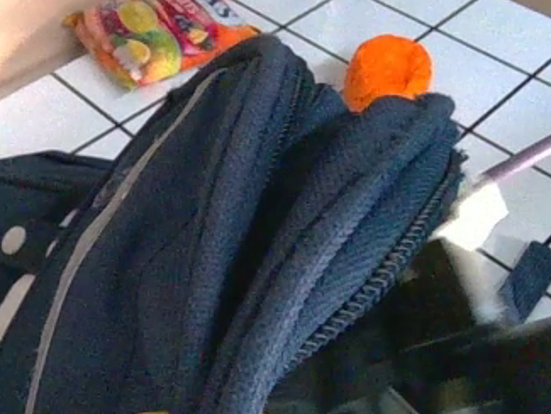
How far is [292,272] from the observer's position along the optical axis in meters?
0.082

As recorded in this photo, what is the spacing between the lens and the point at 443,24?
663mm

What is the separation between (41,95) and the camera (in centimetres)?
56.0

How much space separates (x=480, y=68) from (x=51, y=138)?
37.7 centimetres

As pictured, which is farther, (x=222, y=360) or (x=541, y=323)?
(x=541, y=323)

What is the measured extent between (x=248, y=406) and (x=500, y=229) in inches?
17.70

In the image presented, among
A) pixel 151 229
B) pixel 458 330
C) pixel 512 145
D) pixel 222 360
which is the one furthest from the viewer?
pixel 512 145

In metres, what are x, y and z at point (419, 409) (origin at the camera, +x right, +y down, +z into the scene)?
(0.035, 0.051, 0.174)

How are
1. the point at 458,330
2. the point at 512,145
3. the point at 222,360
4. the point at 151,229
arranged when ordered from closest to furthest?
the point at 222,360 → the point at 151,229 → the point at 458,330 → the point at 512,145

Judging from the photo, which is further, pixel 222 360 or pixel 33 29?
pixel 33 29

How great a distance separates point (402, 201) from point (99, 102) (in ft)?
1.640

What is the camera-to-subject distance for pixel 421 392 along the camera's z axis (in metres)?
0.174

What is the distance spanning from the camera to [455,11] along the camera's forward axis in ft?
2.232

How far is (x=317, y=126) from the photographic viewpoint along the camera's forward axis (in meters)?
0.100

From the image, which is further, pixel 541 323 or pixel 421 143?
pixel 541 323

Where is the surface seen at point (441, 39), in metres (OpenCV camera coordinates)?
(0.151, -0.155, 0.646)

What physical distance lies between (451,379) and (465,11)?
0.579 meters

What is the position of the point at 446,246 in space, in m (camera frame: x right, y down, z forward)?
(0.046, 0.011, 0.190)

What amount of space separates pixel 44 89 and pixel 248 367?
54.2 centimetres

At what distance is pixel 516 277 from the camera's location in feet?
1.528

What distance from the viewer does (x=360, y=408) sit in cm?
16.2

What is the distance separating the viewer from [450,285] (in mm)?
181
